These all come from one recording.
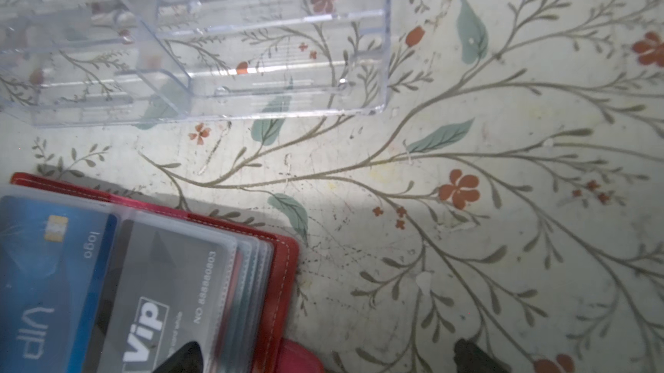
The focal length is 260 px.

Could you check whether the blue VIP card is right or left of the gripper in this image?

left

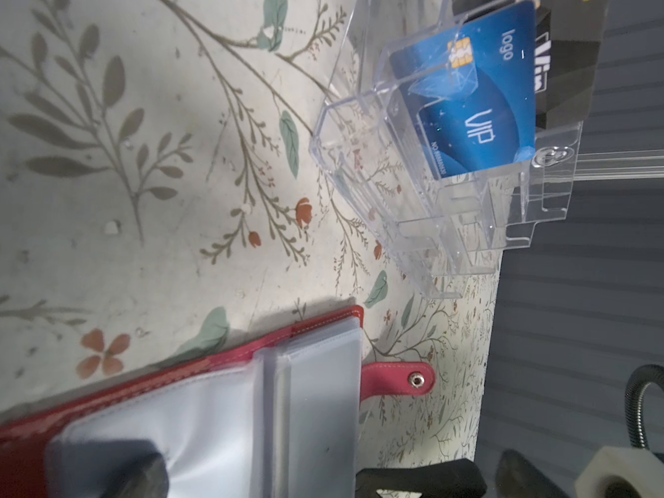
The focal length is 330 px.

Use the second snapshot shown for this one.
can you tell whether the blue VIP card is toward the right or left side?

right

